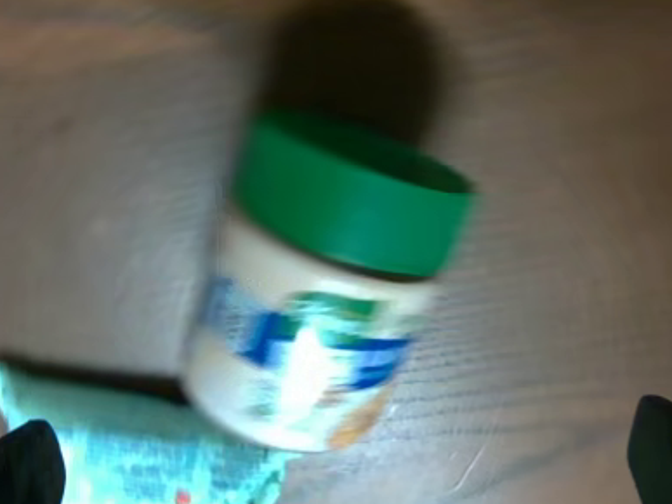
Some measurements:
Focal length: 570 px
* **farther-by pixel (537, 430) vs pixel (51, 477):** 5.8 in
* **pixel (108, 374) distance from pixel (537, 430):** 7.1 in
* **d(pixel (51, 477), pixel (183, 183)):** 4.6 in
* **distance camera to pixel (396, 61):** 7.1 in
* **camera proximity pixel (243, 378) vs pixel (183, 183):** Pixel (243, 378)
